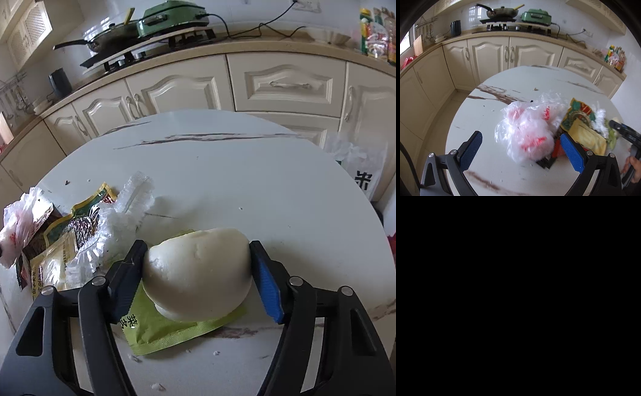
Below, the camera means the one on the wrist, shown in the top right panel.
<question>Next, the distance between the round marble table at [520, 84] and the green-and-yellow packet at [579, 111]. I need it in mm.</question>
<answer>187</answer>
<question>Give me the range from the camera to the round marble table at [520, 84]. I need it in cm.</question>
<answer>28.6</answer>
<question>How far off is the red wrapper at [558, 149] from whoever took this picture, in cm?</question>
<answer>16.3</answer>
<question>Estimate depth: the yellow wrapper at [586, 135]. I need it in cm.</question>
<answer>17.4</answer>
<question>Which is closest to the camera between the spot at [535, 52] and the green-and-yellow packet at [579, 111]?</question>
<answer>green-and-yellow packet at [579, 111]</answer>
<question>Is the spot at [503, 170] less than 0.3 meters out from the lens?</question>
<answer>Yes.</answer>
